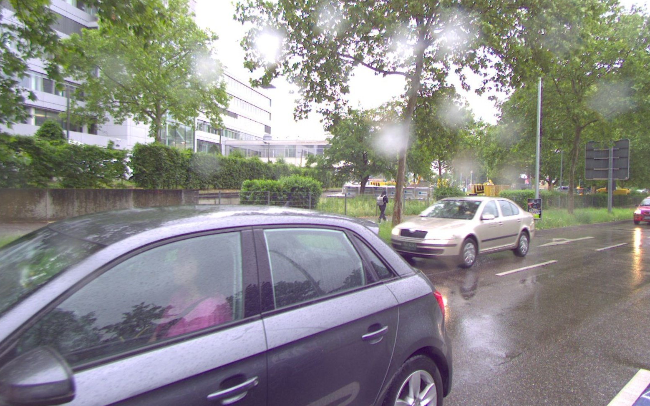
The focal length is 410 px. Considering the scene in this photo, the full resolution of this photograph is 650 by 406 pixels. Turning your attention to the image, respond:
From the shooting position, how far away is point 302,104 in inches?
540

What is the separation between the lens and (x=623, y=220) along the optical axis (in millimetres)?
23678

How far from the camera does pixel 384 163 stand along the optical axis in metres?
32.1

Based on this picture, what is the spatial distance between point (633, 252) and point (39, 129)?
21494 millimetres

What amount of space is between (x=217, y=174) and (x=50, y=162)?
8742 millimetres

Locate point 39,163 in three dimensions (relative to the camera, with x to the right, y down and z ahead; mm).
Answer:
(-10220, -1375, 14704)

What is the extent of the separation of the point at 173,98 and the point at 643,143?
1560 inches

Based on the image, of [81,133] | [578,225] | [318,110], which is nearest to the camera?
[318,110]

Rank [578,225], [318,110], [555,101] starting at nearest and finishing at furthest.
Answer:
[318,110] → [578,225] → [555,101]

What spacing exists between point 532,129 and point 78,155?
2351 centimetres

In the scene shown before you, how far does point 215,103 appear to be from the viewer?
31.0m

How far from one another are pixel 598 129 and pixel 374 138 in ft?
49.3

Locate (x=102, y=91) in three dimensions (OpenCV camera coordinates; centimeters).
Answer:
(-1477, -711, 2713)

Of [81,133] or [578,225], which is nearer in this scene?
[578,225]

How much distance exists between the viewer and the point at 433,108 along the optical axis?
56.3 feet

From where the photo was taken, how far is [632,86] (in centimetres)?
2041

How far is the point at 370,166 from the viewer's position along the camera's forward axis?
33.6m

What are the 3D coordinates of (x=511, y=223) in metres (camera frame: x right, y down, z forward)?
(4.36, 0.45, 9.72)

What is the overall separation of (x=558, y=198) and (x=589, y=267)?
38.5 m

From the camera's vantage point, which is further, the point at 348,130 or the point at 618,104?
the point at 348,130

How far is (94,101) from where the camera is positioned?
2744cm

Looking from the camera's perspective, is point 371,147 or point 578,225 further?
point 371,147

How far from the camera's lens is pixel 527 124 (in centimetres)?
2422
